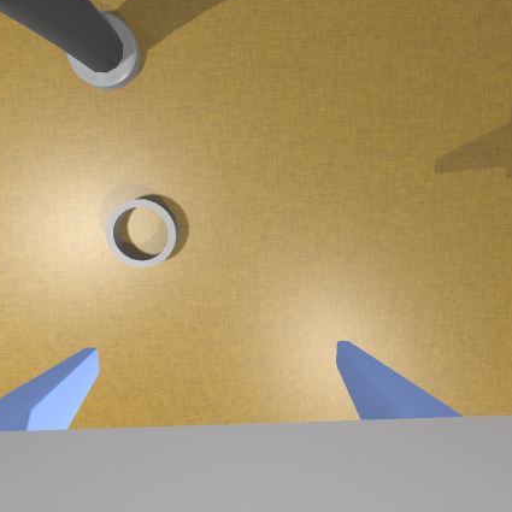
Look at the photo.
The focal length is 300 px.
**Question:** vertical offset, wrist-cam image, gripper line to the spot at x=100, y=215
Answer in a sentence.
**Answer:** Relative to where the jaws point in the wrist view, the spot at x=100, y=215 is 2.2cm up.

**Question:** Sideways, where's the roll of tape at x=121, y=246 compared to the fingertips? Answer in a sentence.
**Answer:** Seen from the wrist camera, the roll of tape at x=121, y=246 is offset from the fingertips by 15.5cm left.

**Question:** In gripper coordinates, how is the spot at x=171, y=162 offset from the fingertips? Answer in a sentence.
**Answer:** From the current fingertip position, the spot at x=171, y=162 is reached by moving 8.2cm left, 9.7cm up and 32.2cm forward.

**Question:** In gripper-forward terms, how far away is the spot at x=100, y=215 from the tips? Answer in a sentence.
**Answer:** To be level with the spot at x=100, y=215, the gripper must still advance 32.2cm.

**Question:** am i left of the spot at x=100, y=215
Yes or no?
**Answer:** No

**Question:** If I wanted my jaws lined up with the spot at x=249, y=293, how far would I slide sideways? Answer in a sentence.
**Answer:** I need to move sideways to line up with the spot at x=249, y=293, and the move is 3.0cm right.

